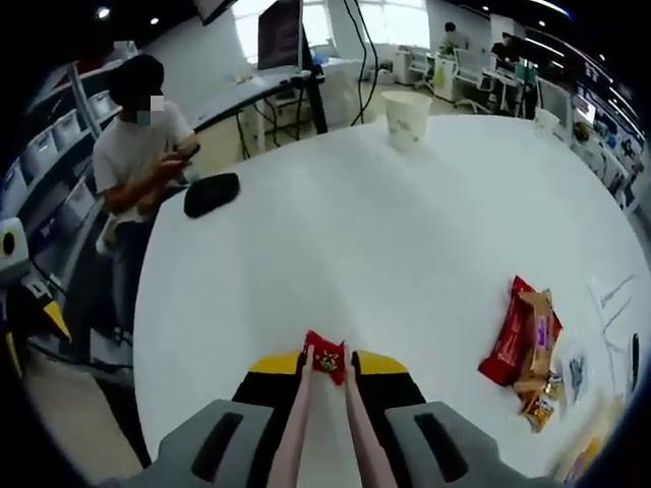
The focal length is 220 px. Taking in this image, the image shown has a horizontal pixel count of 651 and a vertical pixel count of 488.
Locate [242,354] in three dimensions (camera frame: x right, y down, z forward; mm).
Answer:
(-74, 88, 160)

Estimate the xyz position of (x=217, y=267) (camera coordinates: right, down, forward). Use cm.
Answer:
(-12.5, 1.8, 21.8)

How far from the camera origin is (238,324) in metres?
0.177

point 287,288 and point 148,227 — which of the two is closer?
point 287,288

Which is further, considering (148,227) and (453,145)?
(148,227)

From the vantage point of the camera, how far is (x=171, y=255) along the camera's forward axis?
24.6cm

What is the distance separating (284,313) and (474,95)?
3896 millimetres

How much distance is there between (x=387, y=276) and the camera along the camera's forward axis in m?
0.183

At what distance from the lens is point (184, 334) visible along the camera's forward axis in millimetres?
176

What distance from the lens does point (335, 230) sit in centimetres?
22.0

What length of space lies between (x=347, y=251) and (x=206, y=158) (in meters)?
2.803

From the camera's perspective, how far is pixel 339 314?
17.0 centimetres

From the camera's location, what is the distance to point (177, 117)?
61.3 centimetres

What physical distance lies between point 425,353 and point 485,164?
0.301 m

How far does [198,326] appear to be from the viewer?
0.591 ft

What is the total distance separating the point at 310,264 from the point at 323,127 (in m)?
0.566

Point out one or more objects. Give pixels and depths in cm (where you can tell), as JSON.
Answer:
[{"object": "white paper cup", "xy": [408, 117], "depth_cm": 24.4}, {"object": "small red wrapped candy", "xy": [326, 355], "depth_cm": 13.3}, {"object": "white table", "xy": [336, 244], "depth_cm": 21.0}, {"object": "standing person", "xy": [137, 153]}]

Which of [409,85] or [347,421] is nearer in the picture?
[347,421]
